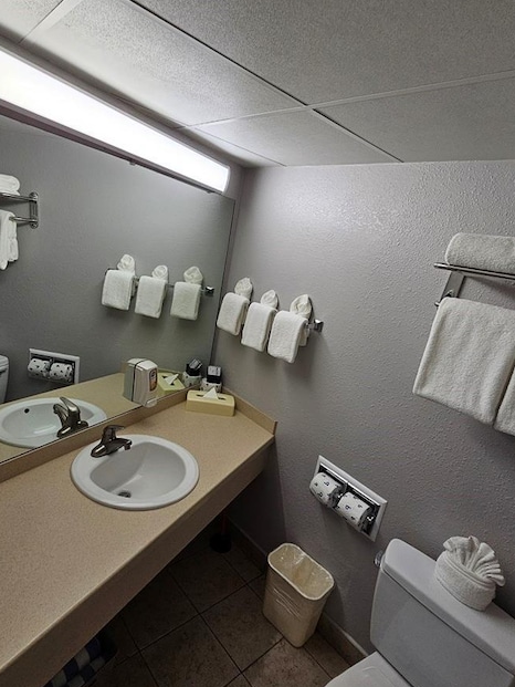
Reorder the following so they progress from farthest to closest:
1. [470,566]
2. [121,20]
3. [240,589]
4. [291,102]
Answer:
[240,589] → [470,566] → [291,102] → [121,20]

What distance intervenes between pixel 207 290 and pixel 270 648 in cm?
171

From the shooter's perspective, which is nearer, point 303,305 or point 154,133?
point 154,133

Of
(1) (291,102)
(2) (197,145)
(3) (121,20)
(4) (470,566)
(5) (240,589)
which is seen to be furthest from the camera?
(5) (240,589)

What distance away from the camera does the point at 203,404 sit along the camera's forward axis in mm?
1870

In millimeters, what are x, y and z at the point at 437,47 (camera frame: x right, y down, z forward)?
(303, -505, 580)

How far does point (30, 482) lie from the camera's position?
1.18 m

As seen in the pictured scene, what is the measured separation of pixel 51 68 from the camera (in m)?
0.97

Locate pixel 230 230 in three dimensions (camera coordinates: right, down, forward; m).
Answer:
(-0.16, -0.63, 1.89)

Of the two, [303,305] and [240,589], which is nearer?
[303,305]

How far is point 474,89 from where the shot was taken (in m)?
0.68

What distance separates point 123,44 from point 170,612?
84.7 inches

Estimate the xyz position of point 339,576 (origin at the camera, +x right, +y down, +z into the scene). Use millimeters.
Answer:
(362, 1036, 1595)

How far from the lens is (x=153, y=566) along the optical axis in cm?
112

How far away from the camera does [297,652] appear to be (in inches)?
63.1

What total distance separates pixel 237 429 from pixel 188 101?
140cm

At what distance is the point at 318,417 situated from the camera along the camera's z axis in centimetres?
158

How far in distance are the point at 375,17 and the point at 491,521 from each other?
135cm

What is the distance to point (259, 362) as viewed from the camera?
1819 mm

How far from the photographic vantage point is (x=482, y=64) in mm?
603

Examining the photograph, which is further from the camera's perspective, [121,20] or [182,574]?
[182,574]

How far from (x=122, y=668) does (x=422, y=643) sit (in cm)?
115

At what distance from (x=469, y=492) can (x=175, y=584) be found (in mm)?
1457
